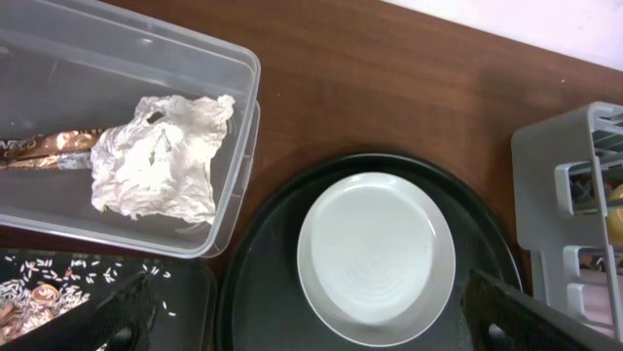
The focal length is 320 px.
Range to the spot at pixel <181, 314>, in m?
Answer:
Around 0.312 meters.
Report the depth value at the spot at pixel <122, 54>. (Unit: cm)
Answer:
Roughly 33.1 centimeters.
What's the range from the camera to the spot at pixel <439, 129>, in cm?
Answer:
I'd say 43.4 centimeters.
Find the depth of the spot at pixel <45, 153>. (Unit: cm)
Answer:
29.4 centimeters.
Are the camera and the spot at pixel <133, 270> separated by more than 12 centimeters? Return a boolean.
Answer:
True
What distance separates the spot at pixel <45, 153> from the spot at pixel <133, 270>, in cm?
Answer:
The distance is about 13.8 centimeters.
